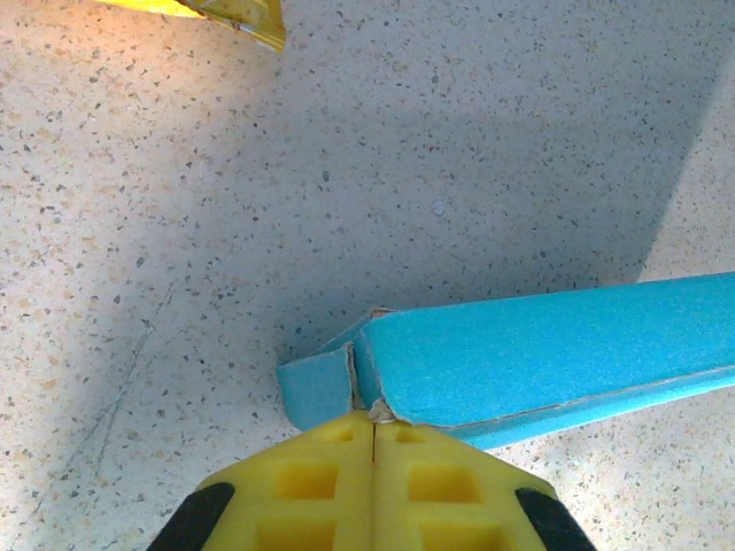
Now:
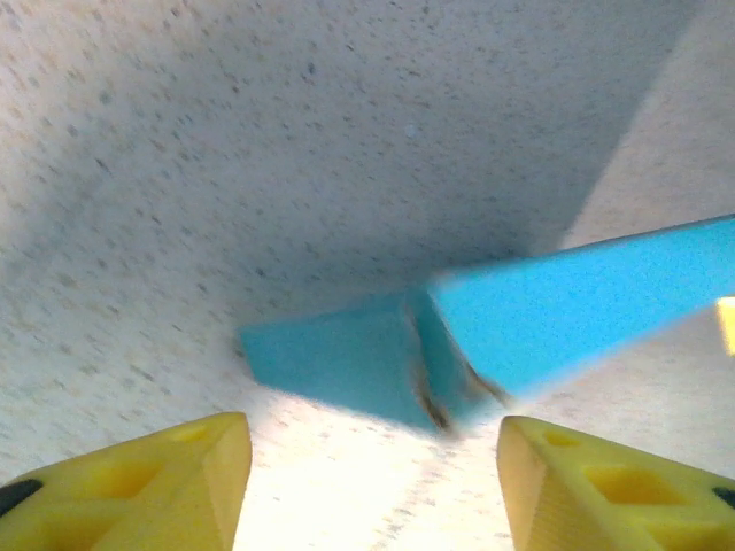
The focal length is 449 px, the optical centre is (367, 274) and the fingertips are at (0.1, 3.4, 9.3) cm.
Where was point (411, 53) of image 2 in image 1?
[426, 128]
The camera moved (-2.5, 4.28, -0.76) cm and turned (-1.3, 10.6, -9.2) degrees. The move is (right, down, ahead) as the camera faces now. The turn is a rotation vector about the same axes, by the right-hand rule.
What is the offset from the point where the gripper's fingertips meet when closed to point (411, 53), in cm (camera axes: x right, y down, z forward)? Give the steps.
Match in image 1: (426, 128)
Lens distortion: small
With the camera's turn undone = (426, 128) rotated by (1.3, -10.6, 9.2) degrees = (366, 123)
Disparity in y = 123 - 53 = 70 px
Pixels from centre = 123 - 274 = -151 px
Depth = (focal length * move down - pixels from centre * move ahead) / disparity = (449 * 4.28 - (-151) * (-0.76)) / 70 = (1921.72 - 114.76) / 70 = 1806.96 / 70 = 25.8 cm
Right of the camera ≈ 2.6 cm
Down from the camera ≈ -12.8 cm
From the fingertips = (right, down, depth) - fingertips = (2.6, -12.8, 25.8) - (0.1, 3.4, 9.3) = (2.5, -16.2, 16.5) cm
Between the fingers? no
